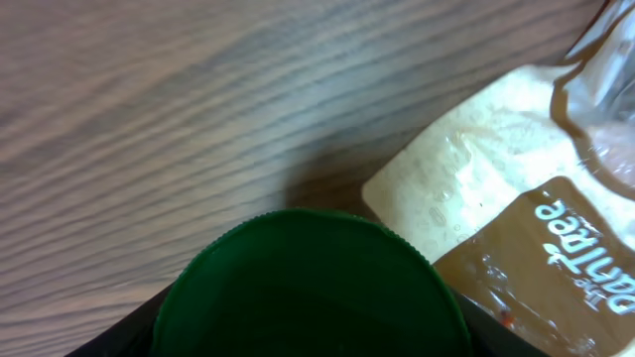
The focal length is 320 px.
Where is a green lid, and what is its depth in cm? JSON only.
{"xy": [310, 286], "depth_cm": 6.6}
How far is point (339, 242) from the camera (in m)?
0.07
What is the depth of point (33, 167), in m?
0.19
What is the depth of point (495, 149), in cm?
12.2
